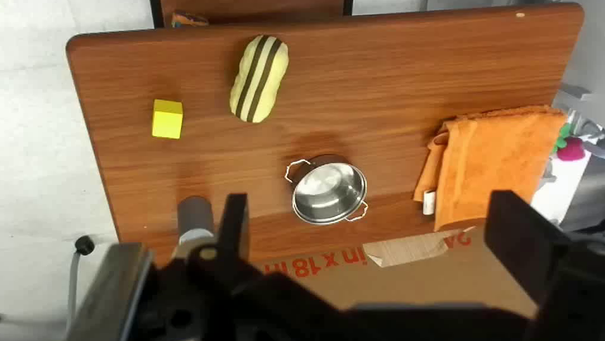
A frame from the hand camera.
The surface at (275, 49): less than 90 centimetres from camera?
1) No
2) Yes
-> 2
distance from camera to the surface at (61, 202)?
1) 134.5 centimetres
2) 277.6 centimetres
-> 1
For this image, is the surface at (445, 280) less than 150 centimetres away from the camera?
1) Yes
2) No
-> 1
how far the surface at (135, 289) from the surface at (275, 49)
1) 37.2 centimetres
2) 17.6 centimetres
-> 1
